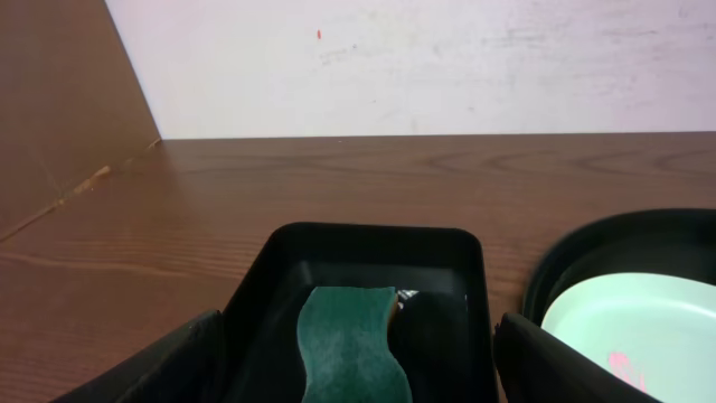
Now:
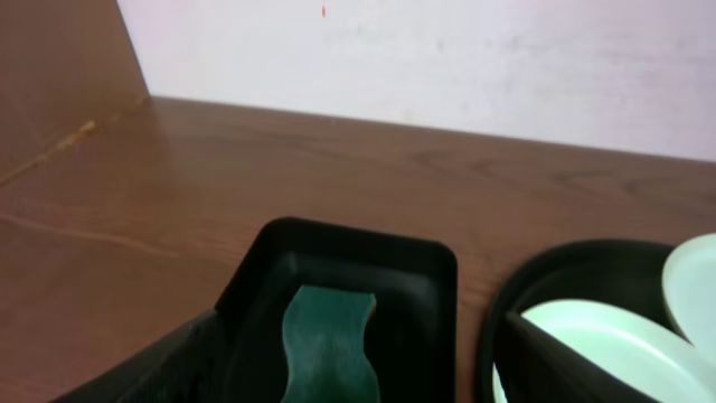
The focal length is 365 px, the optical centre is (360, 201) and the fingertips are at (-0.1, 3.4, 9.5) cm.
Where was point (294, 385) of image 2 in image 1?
[313, 388]
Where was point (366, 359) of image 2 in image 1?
[391, 355]
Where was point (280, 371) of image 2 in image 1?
[297, 376]
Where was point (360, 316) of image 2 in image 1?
[381, 310]
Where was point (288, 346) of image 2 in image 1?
[303, 349]
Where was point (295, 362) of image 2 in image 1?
[313, 363]
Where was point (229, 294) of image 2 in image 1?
[237, 300]
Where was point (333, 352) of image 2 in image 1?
[353, 350]
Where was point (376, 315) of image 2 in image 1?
[400, 313]
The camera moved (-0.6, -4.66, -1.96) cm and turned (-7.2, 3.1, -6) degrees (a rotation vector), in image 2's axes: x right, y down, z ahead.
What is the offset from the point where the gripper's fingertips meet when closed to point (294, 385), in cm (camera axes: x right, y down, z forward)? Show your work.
In image 1: (313, 388)
Lens distortion: small
Without the rotation = (313, 388) rotated by (7.2, -3.1, 6) degrees = (280, 328)
Parallax in y = 328 - 385 = -57 px
Pixels from centre = 328 - 201 = 127 px
Depth = (focal length * move down - pixels from centre * move ahead) / parallax = (365 * (-4.66) - 127 * (-1.96)) / (-57) = (-1700.9 - (-248.92)) / (-57) = -1451.98 / (-57) = 25.5 cm
Right of the camera = (x - centre x) * depth / focal length = (294 - 360) * 25.5 / 365 = -4.6 cm
Down from the camera = (y - centre y) * depth / focal length = (385 - 201) * 25.5 / 365 = 12.9 cm
From the fingertips = (right, down, depth) - fingertips = (-4.6, 12.9, 25.5) - (-0.1, 3.4, 9.5) = (-4.5, 9.5, 16.0) cm
Between the fingers? no
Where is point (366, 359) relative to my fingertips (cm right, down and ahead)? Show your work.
In image 1: (391, 355)
Lens distortion: small
Without the rotation = (391, 355) rotated by (7.2, -3.1, 6) degrees = (357, 304)
Parallax in y = 304 - 359 = -55 px
Pixels from centre = 304 - 201 = 103 px
Depth = (focal length * move down - pixels from centre * move ahead) / parallax = (365 * (-4.66) - 103 * (-1.96)) / (-55) = (-1700.9 - (-201.88)) / (-55) = -1499.02 / (-55) = 27.3 cm
Right of the camera = (x - centre x) * depth / focal length = (366 - 360) * 27.3 / 365 = 0.4 cm
Down from the camera = (y - centre y) * depth / focal length = (359 - 201) * 27.3 / 365 = 11.8 cm
From the fingertips = (right, down, depth) - fingertips = (0.4, 11.8, 27.3) - (-0.1, 3.4, 9.5) = (0.5, 8.4, 17.8) cm
Between the fingers? no
